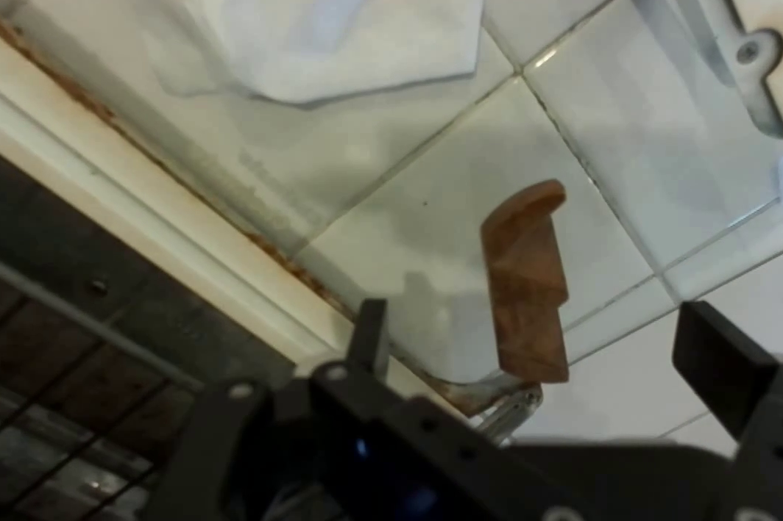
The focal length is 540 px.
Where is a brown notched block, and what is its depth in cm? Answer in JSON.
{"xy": [516, 231], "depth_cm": 15.8}
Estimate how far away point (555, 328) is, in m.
0.180
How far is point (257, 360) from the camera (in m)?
0.211
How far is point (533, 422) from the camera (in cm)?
28.7
